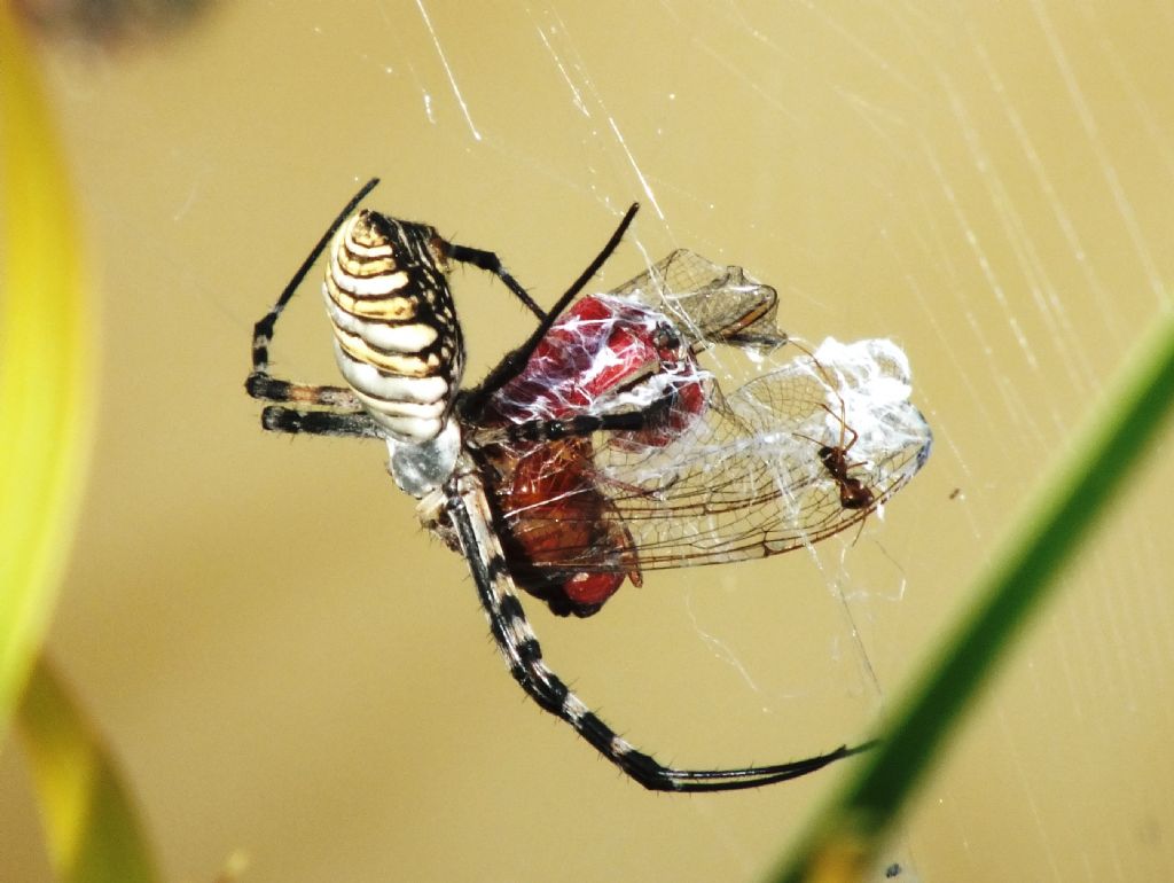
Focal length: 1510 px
Seen from the camera, the small ant at column 839, row 451 lies at a depth of 9 cm.
